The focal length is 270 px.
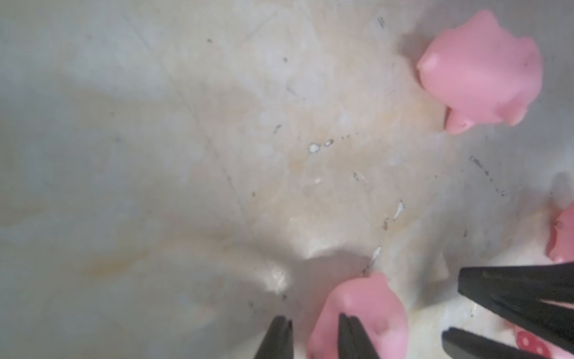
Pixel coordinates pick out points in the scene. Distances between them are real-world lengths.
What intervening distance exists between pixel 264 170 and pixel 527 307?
0.116 m

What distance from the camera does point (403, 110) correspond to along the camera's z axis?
107 mm

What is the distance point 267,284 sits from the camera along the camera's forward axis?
9.9 centimetres

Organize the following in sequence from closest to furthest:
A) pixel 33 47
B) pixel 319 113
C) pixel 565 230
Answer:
pixel 33 47, pixel 319 113, pixel 565 230

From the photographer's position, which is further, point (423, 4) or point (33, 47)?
point (423, 4)

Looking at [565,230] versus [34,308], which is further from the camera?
[565,230]

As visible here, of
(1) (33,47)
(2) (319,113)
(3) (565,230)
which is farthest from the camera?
(3) (565,230)

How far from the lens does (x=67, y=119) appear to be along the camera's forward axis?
0.073m

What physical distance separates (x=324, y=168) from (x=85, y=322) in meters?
0.083

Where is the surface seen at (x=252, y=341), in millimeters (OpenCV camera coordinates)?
(-12, 53, 101)

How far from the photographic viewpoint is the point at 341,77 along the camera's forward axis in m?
0.096

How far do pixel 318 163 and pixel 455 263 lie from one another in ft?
0.297

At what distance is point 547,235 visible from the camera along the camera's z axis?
15.6cm

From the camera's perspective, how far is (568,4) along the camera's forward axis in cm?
13.0

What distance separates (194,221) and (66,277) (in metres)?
0.034

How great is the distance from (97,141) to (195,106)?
26 mm

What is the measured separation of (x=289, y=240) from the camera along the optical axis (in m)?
0.100

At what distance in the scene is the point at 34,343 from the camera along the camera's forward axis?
0.260 ft

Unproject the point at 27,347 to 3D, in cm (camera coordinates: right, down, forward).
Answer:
(-6.8, 4.1, 7.9)

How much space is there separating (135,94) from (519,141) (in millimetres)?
172

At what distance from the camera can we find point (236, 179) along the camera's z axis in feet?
0.294

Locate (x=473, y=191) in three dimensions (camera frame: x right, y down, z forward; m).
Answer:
(0.091, 0.005, 0.128)
